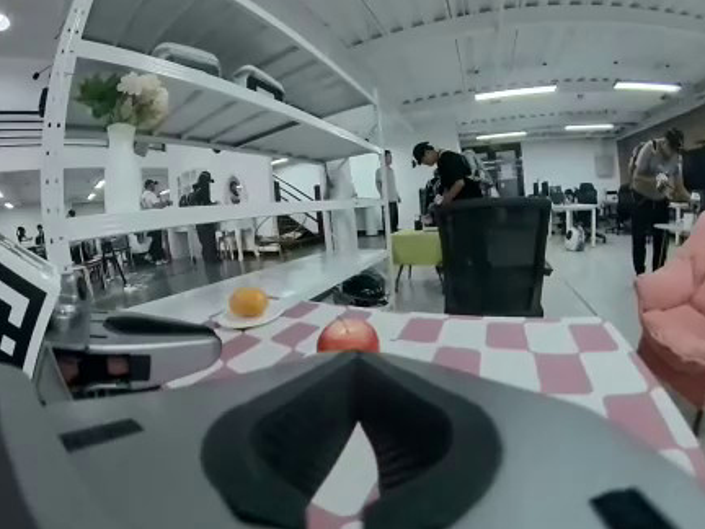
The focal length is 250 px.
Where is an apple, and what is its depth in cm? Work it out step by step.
Pixel: (350, 337)
Opposite edges: (320, 333), (376, 333)
Apparent size = 376 - 320 = 56 px
Physical size ≈ 6.7 cm
Distance = focal length * physical size / apparent size = 250 * 6.7 / 56 = 29.9 cm
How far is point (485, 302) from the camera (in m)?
1.106
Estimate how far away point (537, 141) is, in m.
4.345
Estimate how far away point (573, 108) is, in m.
3.870
